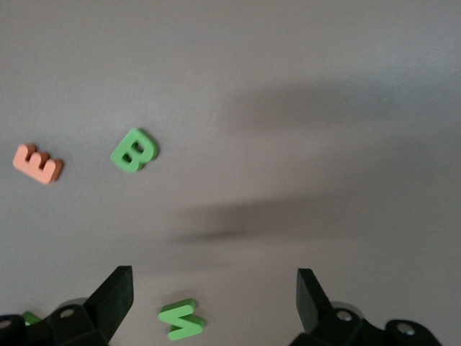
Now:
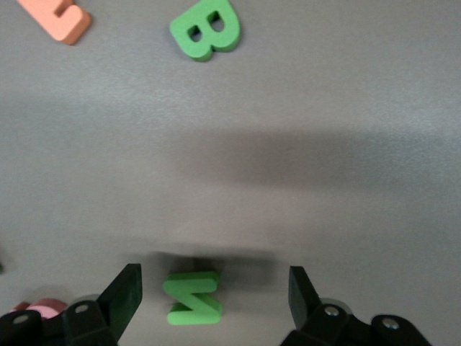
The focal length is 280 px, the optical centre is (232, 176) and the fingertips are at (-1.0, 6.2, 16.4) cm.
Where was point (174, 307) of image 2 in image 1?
[170, 329]
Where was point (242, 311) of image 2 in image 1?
[217, 321]
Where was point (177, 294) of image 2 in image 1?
[169, 320]
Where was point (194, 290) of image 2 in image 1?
[180, 315]
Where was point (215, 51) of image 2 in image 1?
[143, 165]
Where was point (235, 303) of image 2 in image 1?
[212, 316]
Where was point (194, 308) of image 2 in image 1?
[183, 326]
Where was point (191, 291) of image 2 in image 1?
[177, 316]
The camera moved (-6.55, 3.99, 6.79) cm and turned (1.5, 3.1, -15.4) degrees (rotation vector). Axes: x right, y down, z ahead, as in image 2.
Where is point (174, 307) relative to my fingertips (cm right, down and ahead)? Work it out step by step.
Same point in image 1: (170, 329)
Lens distortion: small
Without the rotation = (170, 329) rotated by (-1.5, -3.1, 15.4) degrees = (112, 317)
Disparity in x = 112 - 174 = -62 px
Pixels from centre = 112 - 232 = -120 px
Depth = (focal length × move right - pixels from centre × move ahead) / disparity = (280 × (-6.55) - (-120) × 6.79) / (-62) = (-1834 - (-814.8)) / (-62) = -1019.2 / (-62) = 16.4 cm
Right of the camera = (x - centre x) × depth / focal length = (174 - 232) × 16.4 / 280 = -3.4 cm
Down from the camera = (y - centre y) × depth / focal length = (307 - 176) × 16.4 / 280 = 7.7 cm
From the fingertips = (right, down, depth) - fingertips = (-3.4, 7.7, 16.4) - (-1.0, 6.2, 16.4) = (-2.4, 1.5, 0.0) cm
Would the fingertips close on that exact spot? maybe
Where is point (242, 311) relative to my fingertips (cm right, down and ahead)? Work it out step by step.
Same point in image 1: (217, 321)
Lens distortion: small
Without the rotation = (217, 321) rotated by (-1.5, -3.1, 15.4) degrees = (162, 320)
Disparity in x = 162 - 242 = -80 px
Pixels from centre = 162 - 232 = -70 px
Depth = (focal length × move right - pixels from centre × move ahead) / disparity = (280 × (-6.55) - (-70) × 6.79) / (-80) = (-1834 - (-475.3)) / (-80) = -1358.7 / (-80) = 17.0 cm
Right of the camera = (x - centre x) × depth / focal length = (242 - 232) × 17.0 / 280 = 0.6 cm
Down from the camera = (y - centre y) × depth / focal length = (311 - 176) × 17.0 / 280 = 8.2 cm
From the fingertips = (right, down, depth) - fingertips = (0.6, 8.2, 17.0) - (-1.0, 6.2, 16.4) = (1.6, 2.0, 0.6) cm
Would the fingertips close on that exact spot? no
